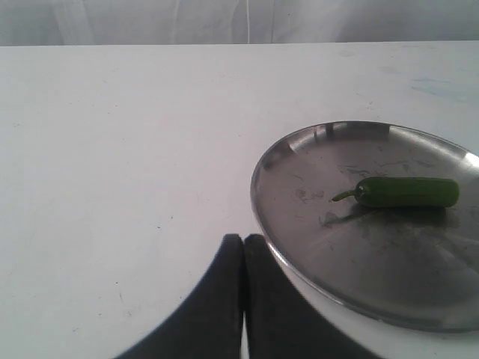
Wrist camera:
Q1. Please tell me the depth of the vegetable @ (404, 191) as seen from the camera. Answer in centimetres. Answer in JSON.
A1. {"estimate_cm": 33}

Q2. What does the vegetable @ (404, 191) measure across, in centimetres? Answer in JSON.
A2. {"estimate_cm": 3}

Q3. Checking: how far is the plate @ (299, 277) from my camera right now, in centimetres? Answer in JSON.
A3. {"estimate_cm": 28}

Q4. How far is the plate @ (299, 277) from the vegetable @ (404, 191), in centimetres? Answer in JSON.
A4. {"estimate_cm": 13}

